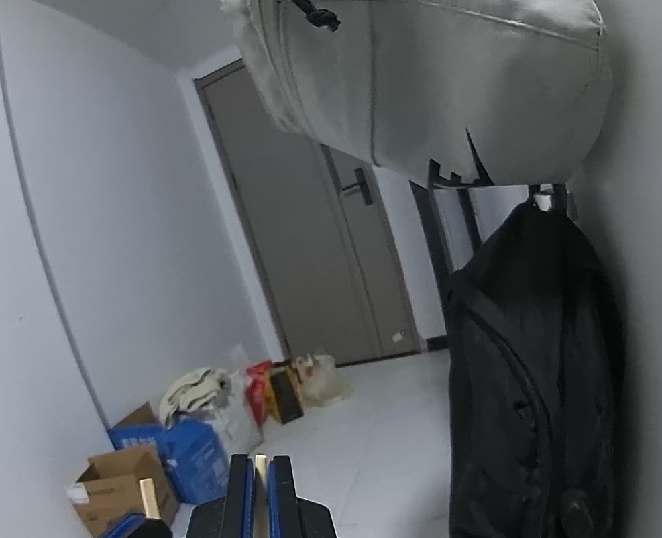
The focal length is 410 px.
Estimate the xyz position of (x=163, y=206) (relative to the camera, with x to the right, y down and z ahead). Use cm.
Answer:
(-77.9, -32.5, 185.7)

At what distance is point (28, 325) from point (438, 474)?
52.32 inches

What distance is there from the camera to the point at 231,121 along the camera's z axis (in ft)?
7.790

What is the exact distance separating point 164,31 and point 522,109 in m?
2.836

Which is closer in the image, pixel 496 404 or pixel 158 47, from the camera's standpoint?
pixel 496 404

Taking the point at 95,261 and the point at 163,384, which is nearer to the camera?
the point at 95,261

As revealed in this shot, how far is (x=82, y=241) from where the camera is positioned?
4.262ft

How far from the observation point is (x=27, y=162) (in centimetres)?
112.0

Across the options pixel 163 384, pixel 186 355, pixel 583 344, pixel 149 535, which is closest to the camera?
pixel 149 535

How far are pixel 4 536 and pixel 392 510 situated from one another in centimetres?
108.8

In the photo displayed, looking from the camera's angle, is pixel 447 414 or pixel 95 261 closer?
pixel 95 261

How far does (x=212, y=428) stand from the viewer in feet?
4.258

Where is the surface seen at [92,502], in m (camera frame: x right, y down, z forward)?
(-0.639, 0.613, 0.845)

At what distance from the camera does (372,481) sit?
117.3 cm

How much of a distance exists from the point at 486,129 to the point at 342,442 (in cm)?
146.7

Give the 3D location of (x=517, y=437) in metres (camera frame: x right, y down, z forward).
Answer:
(0.119, 0.095, 0.222)

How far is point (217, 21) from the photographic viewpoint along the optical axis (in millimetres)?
2262

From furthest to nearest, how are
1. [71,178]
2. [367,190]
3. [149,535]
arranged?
1. [367,190]
2. [71,178]
3. [149,535]

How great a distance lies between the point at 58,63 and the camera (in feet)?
4.455

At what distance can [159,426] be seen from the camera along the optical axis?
1105 millimetres

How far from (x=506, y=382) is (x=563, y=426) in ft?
0.159

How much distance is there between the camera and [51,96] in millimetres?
1285

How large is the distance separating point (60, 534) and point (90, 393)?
482 mm
